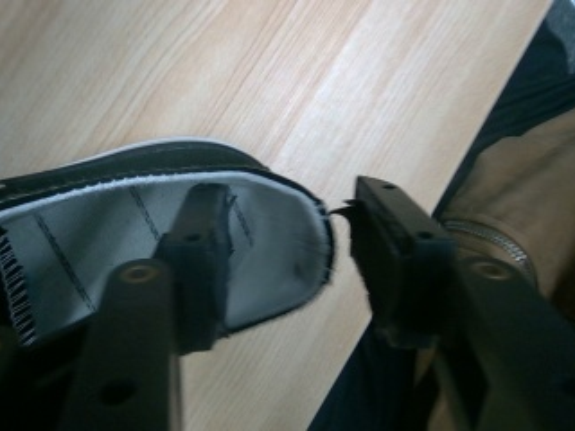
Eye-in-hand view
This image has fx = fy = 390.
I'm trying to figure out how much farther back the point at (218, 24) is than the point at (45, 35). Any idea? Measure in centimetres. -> Roughly 2.1cm.
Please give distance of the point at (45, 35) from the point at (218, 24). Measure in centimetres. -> Roughly 6.1cm.
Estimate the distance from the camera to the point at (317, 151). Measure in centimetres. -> Roughly 16.9cm.
